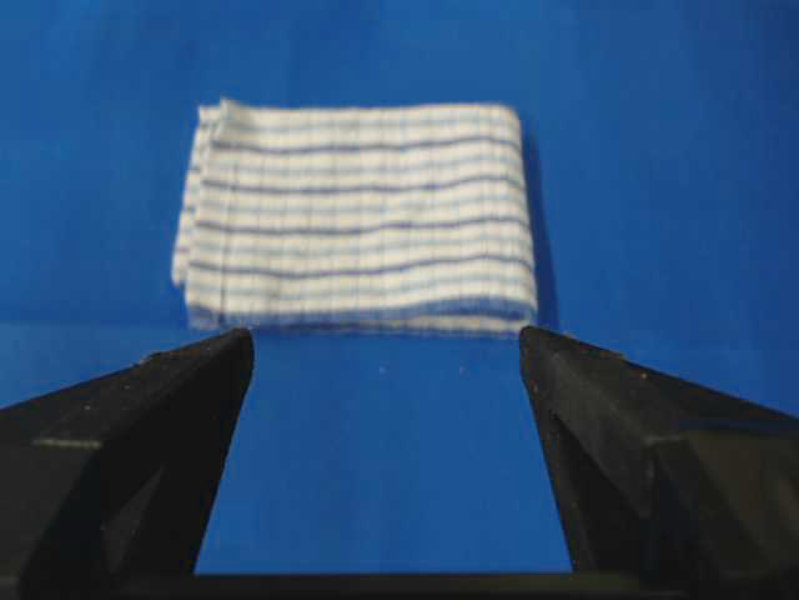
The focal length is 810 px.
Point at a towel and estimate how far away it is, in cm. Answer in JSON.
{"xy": [360, 214], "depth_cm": 41.2}
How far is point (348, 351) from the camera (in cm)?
38.7
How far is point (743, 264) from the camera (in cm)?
42.5
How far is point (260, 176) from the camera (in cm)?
42.2
